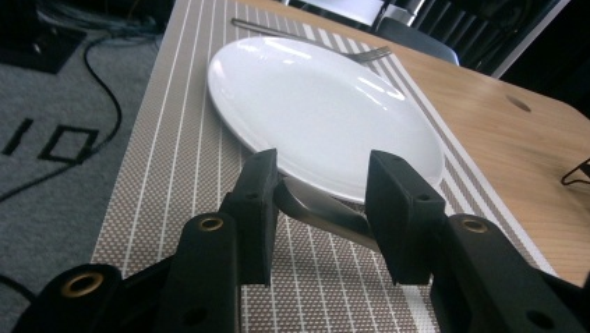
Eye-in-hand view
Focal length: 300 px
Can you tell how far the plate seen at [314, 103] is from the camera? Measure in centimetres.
26.6 cm
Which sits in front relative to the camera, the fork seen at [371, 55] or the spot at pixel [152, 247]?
The spot at pixel [152, 247]
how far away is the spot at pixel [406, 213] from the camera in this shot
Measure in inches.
3.0 in
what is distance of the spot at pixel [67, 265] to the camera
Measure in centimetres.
67.1 cm
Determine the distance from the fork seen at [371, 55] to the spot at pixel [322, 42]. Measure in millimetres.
65 mm
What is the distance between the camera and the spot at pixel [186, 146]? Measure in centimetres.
18.5 cm
